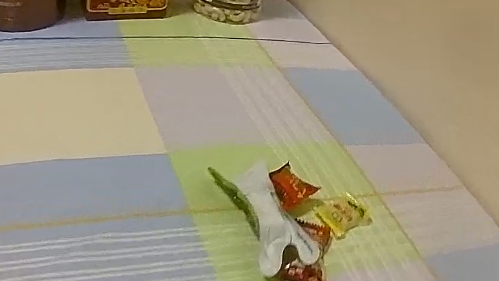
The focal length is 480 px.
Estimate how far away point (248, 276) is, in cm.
33.6
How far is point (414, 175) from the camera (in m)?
0.469
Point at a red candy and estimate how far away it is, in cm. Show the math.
Location: (293, 190)
Opposite edges: (280, 167), (303, 201)
Apparent size = √((303 - 280)² + (201 - 167)²) = 41 px
True size ≈ 3.5 cm
Distance from the camera = focal length × true size / apparent size = 480 × 3.5 / 41 = 41.0 cm
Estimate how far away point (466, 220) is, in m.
0.435
